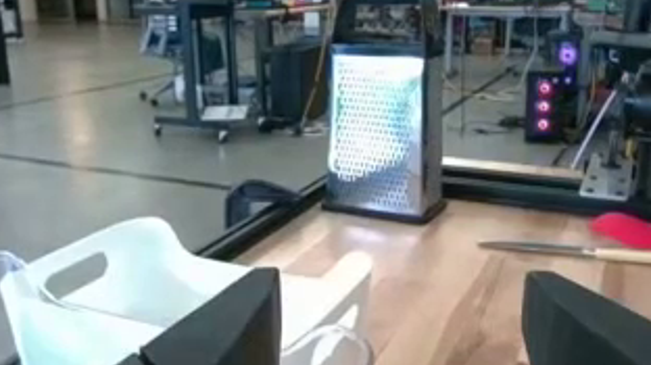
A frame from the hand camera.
Prompt: Is the spot at [3, 228] or the metal grater at [384, 134] the nearer one?
Response: The metal grater at [384, 134]

Prompt: Is the spot at [38, 1] or the spot at [15, 207] the nearer one?
Response: The spot at [15, 207]

Prompt: Is the spot at [19, 23] or the spot at [616, 282] the nearer one?
Response: The spot at [616, 282]

Prompt: Is the spot at [311, 232] or the spot at [34, 157] the nearer one?
Response: The spot at [311, 232]

